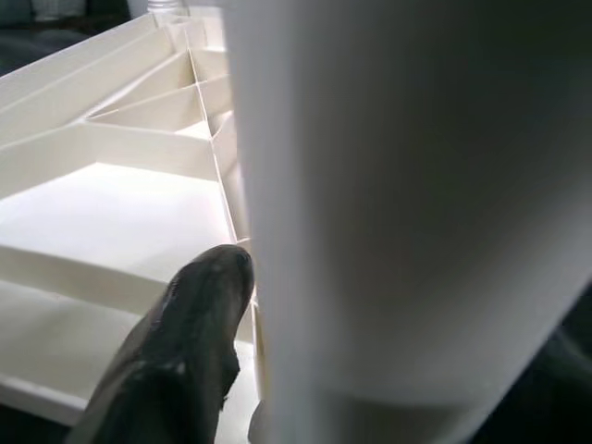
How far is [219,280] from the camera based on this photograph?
7.2cm

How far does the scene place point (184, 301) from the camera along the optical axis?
0.222 ft

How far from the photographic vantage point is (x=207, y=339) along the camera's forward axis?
2.52 inches

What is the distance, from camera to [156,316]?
6.7 centimetres

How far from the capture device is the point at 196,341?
0.203ft

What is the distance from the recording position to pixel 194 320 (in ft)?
0.208
